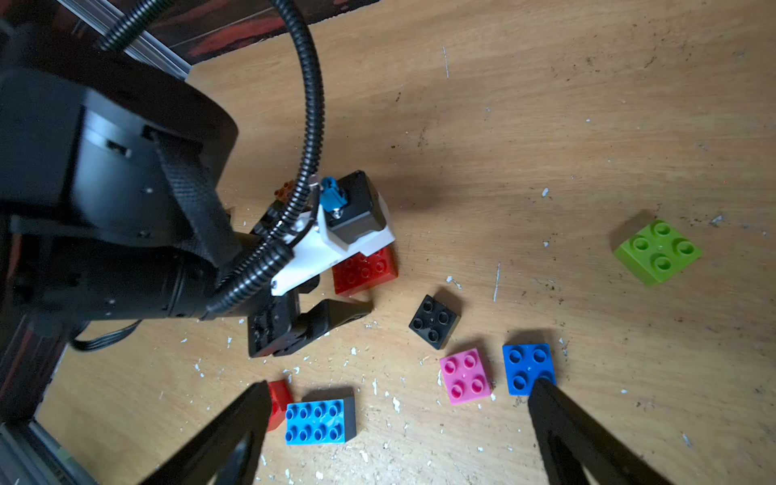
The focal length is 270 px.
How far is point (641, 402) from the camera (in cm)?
18.0
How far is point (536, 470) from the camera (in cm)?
19.1
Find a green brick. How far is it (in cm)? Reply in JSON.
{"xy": [657, 252], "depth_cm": 18.4}
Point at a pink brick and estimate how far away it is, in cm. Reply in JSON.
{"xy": [465, 376], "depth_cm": 20.8}
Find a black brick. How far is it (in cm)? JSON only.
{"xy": [435, 321], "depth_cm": 22.9}
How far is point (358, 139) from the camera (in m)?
0.35
